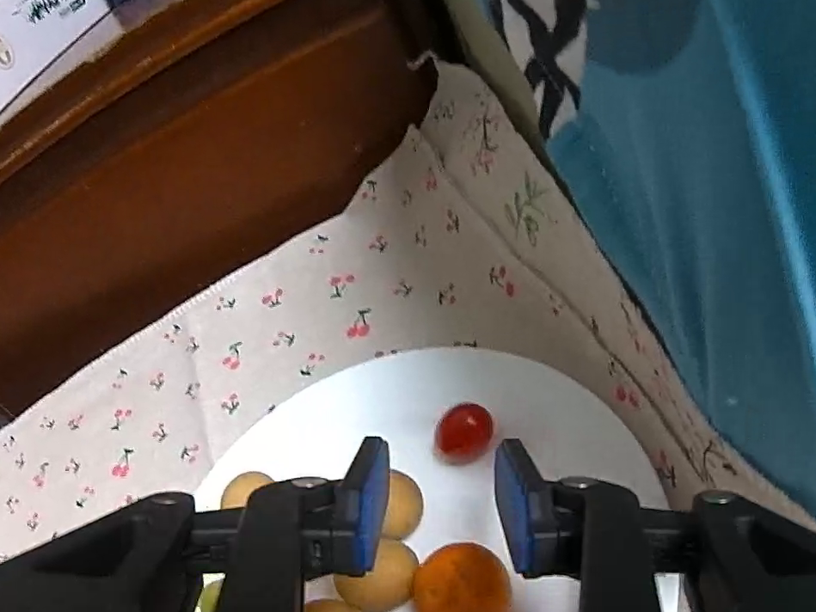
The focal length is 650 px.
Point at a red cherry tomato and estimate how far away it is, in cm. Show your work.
Position in the image: (463, 431)
Edges: (434, 434), (496, 434)
Size in pixels = 496 − 434 = 62 px
True size ≈ 2.3 cm
Distance from the camera = focal length × true size ÷ size in pixels = 650 × 2.3 ÷ 62 = 24.1 cm
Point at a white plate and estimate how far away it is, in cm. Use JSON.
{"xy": [564, 404], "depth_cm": 22.5}
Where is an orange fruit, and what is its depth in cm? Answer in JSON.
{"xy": [463, 586], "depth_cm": 17.5}
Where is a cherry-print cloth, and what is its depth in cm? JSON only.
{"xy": [272, 318], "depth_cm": 34.4}
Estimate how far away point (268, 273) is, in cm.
36.6
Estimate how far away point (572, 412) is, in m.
0.221
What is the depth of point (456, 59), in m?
0.341
